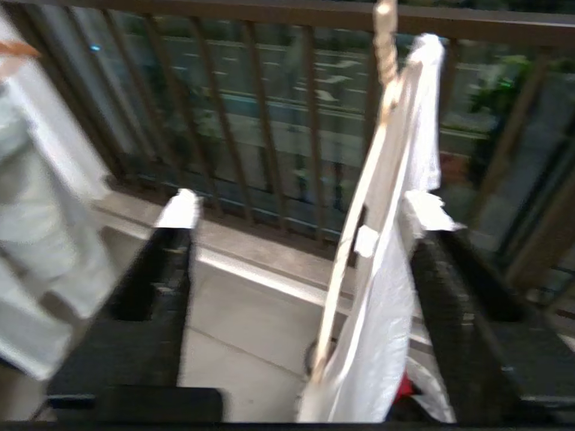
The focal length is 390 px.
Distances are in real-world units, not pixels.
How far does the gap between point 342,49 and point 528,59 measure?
305 millimetres

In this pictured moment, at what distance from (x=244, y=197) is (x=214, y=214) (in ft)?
0.70

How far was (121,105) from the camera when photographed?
120.8 cm

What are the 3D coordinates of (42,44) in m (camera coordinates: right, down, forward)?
(-0.712, -0.497, 1.098)

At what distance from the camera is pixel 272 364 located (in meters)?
1.42

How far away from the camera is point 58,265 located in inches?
40.73

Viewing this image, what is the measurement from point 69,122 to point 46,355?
82.3 centimetres

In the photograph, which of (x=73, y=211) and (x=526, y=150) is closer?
(x=526, y=150)

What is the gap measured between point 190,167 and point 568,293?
113.3 centimetres

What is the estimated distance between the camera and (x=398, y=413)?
95.2cm

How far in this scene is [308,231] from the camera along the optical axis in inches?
52.32

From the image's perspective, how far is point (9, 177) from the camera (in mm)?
866

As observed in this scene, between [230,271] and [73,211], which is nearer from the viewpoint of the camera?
[73,211]

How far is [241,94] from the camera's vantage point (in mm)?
950

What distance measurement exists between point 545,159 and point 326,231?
65.0cm

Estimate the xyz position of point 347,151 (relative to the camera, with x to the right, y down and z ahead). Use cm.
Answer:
(14.5, -15.5, 96.6)

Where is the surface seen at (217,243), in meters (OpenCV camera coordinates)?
(-0.265, 0.108, 1.443)

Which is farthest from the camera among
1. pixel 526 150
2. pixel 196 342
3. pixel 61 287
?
pixel 196 342

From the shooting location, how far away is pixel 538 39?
536 millimetres

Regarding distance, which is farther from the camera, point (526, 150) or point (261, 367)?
point (261, 367)

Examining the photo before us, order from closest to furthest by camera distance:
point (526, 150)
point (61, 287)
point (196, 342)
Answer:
point (526, 150), point (61, 287), point (196, 342)

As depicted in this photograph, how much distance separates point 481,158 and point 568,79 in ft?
0.70

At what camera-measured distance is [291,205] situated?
1258 mm
